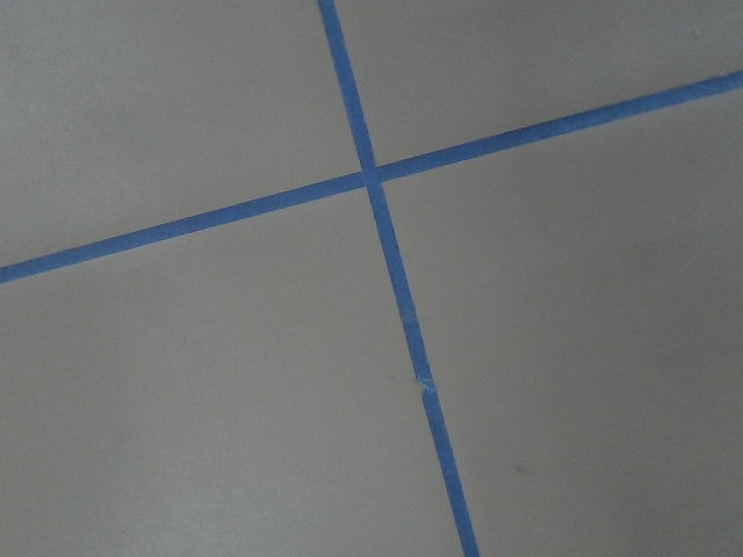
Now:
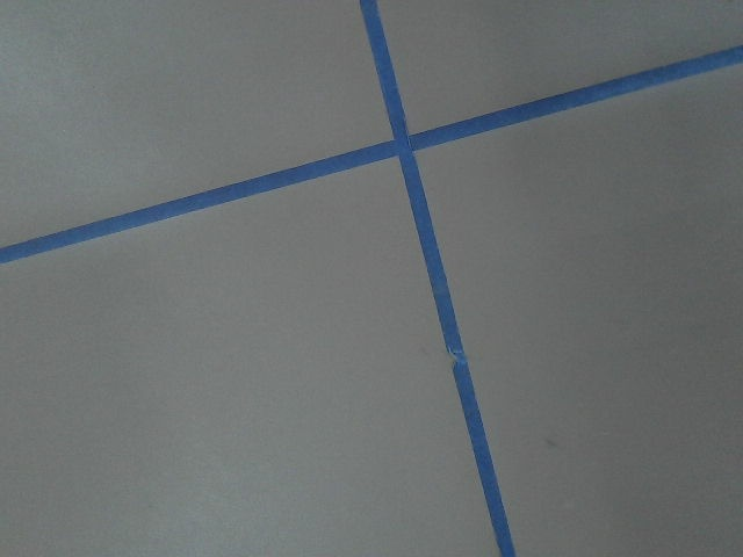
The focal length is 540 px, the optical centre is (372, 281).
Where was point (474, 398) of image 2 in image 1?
[443, 426]
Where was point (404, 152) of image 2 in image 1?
[372, 183]
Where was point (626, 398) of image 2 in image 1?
[593, 426]
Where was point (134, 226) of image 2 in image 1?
[103, 255]
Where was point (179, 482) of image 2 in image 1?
[151, 508]
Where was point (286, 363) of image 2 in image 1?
[256, 392]
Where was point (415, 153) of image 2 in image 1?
[383, 184]
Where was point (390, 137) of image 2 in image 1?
[358, 168]
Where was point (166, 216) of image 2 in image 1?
[136, 245]
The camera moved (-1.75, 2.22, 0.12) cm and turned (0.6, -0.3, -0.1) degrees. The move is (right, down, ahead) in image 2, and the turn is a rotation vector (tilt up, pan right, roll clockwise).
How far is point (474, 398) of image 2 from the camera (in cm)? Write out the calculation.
Same point in image 1: (443, 426)
Lens distortion: small
Without the rotation = (443, 426) rotated by (-0.6, 0.3, 0.1) degrees = (446, 432)
Disparity in y = 432 - 398 = 34 px
Pixels from centre = 432 - 281 = 151 px
Depth = (focal length * move down - pixels from centre * move ahead) / disparity = (540 * 2.22 - 151 * 0.12) / 34 = (1198.8 - 18.12) / 34 = 1180.68 / 34 = 34.7 cm
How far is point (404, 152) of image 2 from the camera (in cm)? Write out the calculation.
Same point in image 1: (372, 183)
Lens distortion: small
Without the rotation = (372, 183) rotated by (-0.6, 0.3, 0.1) degrees = (375, 189)
Disparity in y = 189 - 152 = 37 px
Pixels from centre = 189 - 281 = -92 px
Depth = (focal length * move down - pixels from centre * move ahead) / disparity = (540 * 2.22 - (-92) * 0.12) / 37 = (1198.8 - (-11.04)) / 37 = 1209.84 / 37 = 32.7 cm
